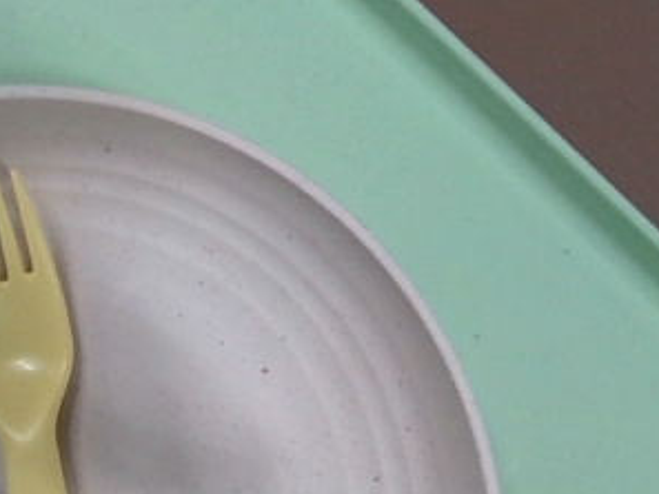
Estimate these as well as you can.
How far does the plate at x=298, y=375 sit from the pale yellow fork at x=27, y=464? Report lengths in centimeters. Digits only.
6.5
Is pixel x=347, y=9 farther from the camera than the pale yellow fork at x=27, y=464, or is it the other way around?
pixel x=347, y=9
Camera-to-plate at x=298, y=375 range? Report lengths in centimeters. Digits only.
20.1
Calculate the distance from pixel x=1, y=180 to pixel x=420, y=114. Report lengths in centimeters. Digits only.
10.1
Pixel x=347, y=9 from pixel x=571, y=120, distance? Report lengths in centimeters. Digits only.
6.2
How far away from the viewer does pixel x=207, y=18 sit? Report lengths in centimeters. Digits only.
20.7
